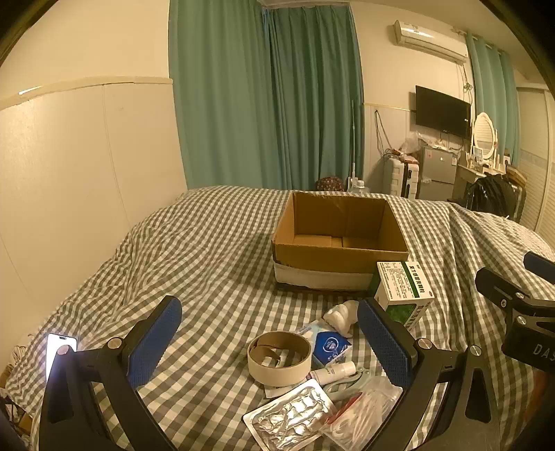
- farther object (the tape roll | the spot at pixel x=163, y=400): The tape roll.
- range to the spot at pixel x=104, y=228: 447 mm.
